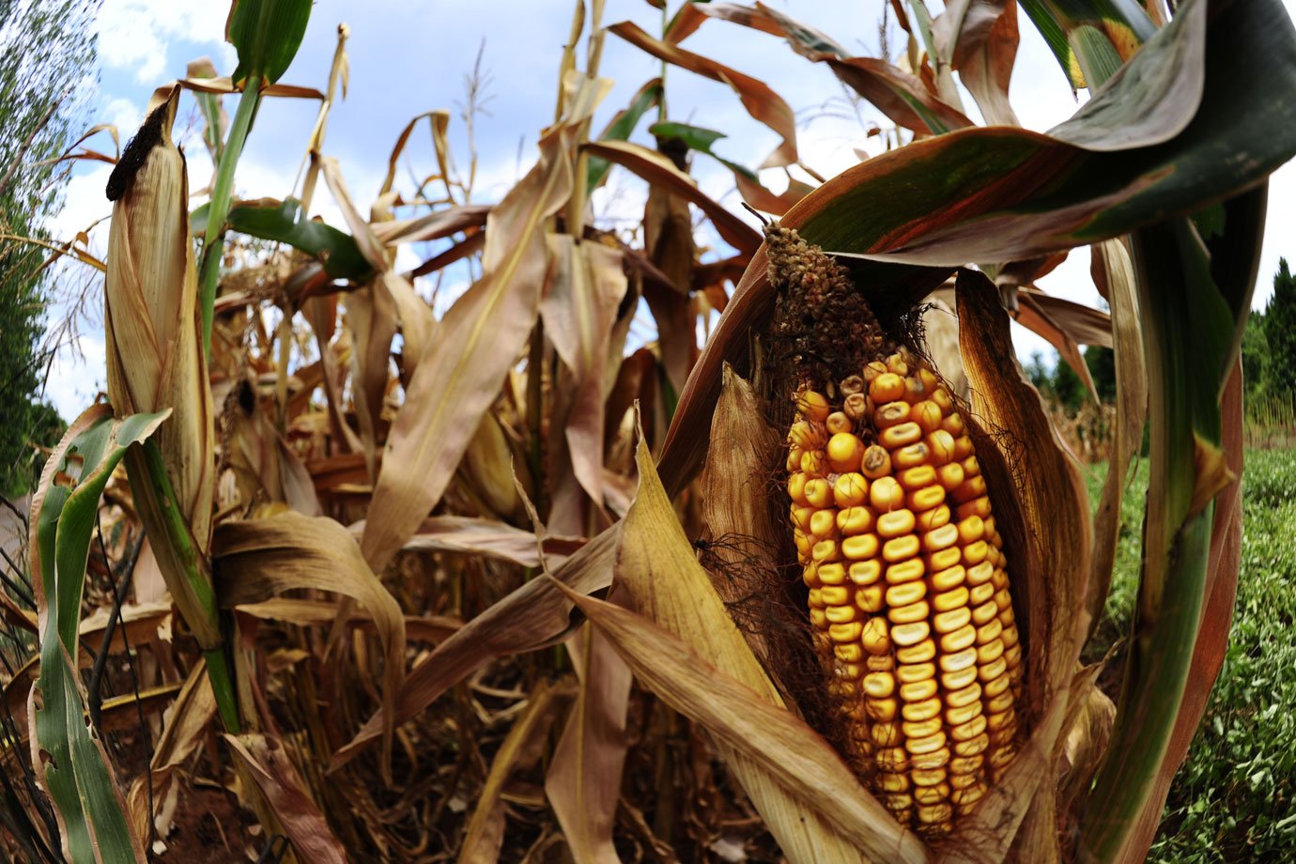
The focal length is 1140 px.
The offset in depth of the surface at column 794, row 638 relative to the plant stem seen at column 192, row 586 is -8.4 centimetres.
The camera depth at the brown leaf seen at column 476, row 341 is 69.2 centimetres.
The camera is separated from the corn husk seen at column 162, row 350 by 54.3 centimetres.
